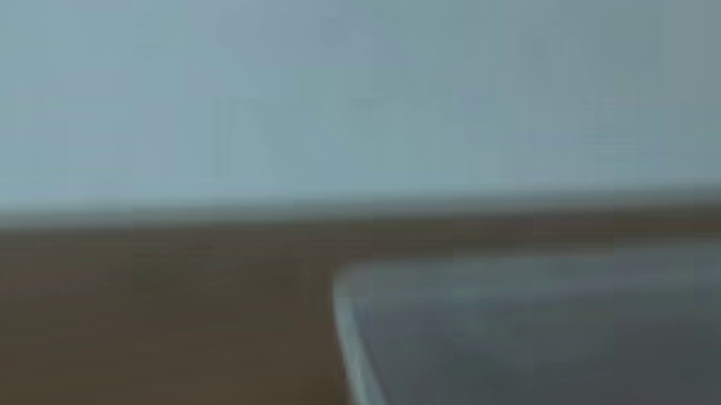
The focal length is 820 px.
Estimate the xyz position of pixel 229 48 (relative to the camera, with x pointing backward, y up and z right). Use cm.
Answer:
(-57.6, 10.9, -9.5)

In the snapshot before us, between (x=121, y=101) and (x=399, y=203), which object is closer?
(x=121, y=101)

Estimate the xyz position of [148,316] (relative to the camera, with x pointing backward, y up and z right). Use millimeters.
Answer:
(-480, -69, -128)

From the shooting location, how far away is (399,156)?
63.8cm

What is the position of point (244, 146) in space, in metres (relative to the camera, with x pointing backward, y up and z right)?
(-0.609, 0.042, -0.089)

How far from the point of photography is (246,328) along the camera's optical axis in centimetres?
47.5

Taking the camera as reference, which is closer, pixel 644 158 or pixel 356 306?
pixel 356 306

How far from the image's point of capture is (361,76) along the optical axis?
0.60m

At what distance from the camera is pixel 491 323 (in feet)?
1.16

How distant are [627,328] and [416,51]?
295mm

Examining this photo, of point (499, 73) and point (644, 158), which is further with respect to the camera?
point (644, 158)

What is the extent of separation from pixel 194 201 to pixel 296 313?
0.17m

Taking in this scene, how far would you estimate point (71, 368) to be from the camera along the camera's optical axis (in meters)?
0.43

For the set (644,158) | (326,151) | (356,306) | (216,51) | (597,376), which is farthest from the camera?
(644,158)

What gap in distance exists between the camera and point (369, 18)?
588 millimetres

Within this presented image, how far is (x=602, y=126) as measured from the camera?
662 millimetres

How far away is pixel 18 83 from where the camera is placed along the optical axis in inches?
21.93

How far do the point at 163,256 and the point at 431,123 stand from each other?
22.7 centimetres

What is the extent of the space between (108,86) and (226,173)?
0.11 meters

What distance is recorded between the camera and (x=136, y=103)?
1.900 feet

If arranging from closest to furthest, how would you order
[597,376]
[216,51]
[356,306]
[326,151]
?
[356,306] < [597,376] < [216,51] < [326,151]

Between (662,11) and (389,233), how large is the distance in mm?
266

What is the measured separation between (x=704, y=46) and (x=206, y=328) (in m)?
0.44
